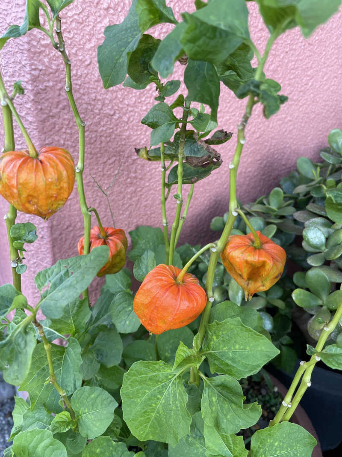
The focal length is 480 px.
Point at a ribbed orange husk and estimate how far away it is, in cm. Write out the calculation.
Position in the image: (169, 299)
Edge pixels: (135, 311), (201, 287)
Apparent size = √((201 - 135)² + (311 - 287)²) = 70 px
Actual size ≈ 5.1 cm
Distance from the camera = focal length · actual size / apparent size = 480 · 5.1 / 70 = 35.0 cm
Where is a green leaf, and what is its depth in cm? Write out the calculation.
Position in the image: (155, 402)
Edge pixels: (139, 361), (173, 446)
Apparent size = √((173 - 139)² + (446 - 361)²) = 92 px
Actual size ≈ 6.8 cm
Distance from the camera = focal length · actual size / apparent size = 480 · 6.8 / 92 = 35.5 cm
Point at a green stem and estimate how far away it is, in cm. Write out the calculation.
Position in the image: (81, 144)
Edge pixels: (58, 16), (87, 297)
Apparent size = √((87 - 58)² + (297 - 16)²) = 282 px
Actual size ≈ 22.1 cm
Distance from the camera = focal length · actual size / apparent size = 480 · 22.1 / 282 = 37.6 cm
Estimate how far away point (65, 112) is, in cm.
47.1
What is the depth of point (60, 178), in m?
0.330
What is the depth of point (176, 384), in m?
0.361
